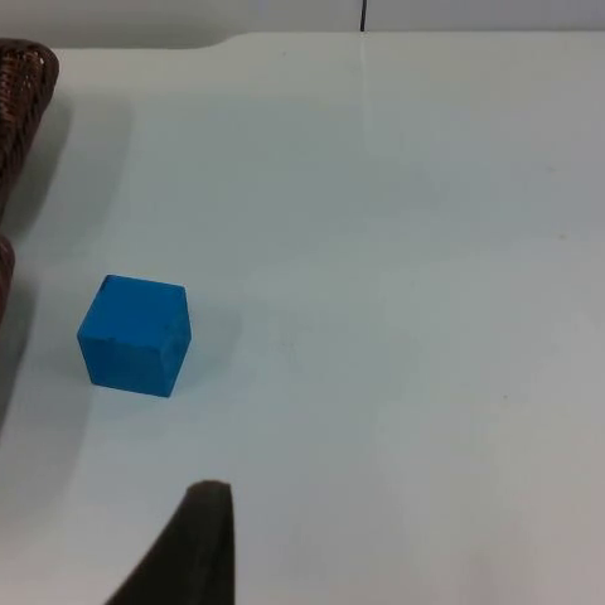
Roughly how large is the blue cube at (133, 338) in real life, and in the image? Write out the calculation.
Physical size ≈ 6.7 cm
Edge pixels: (125, 389), (143, 280)
Size in the image = √((143 − 125)² + (389 − 280)²) = 110 px
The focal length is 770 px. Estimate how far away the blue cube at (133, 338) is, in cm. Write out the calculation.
Depth = focal length × physical size ÷ size in the image = 770 × 6.7 ÷ 110 = 46.9 cm
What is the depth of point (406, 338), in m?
0.495
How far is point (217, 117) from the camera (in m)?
0.647
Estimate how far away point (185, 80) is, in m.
0.683
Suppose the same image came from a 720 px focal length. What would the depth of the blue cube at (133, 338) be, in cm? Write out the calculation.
Depth = focal length × physical size ÷ size in the image = 720 × 6.7 ÷ 110 = 43.9 cm
